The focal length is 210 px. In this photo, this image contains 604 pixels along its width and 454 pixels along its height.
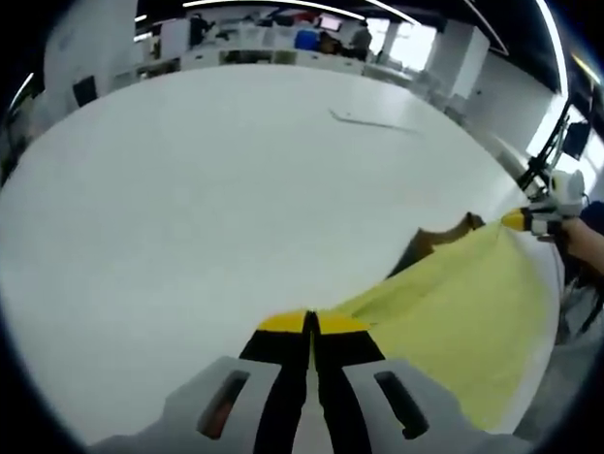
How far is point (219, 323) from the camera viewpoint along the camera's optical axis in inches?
4.49

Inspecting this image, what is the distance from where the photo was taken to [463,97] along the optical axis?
2.55 meters

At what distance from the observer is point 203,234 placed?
15.2 cm

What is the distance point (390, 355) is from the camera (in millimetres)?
106

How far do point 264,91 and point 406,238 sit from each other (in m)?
0.42

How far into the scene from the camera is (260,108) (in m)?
0.32

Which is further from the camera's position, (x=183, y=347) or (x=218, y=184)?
(x=218, y=184)

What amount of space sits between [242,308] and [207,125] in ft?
0.87

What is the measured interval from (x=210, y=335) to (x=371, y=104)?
1.886 feet

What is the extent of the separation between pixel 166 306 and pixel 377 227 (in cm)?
18.8

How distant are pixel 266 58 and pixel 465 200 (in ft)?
12.98

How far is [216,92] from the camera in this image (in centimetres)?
36.2

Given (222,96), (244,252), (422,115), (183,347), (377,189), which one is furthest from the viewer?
(422,115)

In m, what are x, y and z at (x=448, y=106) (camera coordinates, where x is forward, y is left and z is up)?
(2.355, -2.443, 2.026)

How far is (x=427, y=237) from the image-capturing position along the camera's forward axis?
0.585 ft

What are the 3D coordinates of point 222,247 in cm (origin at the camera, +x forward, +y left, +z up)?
(14.8, 6.0, -1.6)

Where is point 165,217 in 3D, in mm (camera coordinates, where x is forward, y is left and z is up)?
(154, 122, 8)

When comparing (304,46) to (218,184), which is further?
(304,46)

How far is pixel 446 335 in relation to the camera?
0.12 meters

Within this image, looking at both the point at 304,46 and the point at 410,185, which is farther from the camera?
the point at 304,46

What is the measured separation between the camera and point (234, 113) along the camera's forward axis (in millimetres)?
292

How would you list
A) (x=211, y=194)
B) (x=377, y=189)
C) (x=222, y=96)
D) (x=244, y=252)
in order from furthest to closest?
(x=222, y=96) → (x=377, y=189) → (x=211, y=194) → (x=244, y=252)

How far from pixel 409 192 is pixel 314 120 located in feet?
0.64
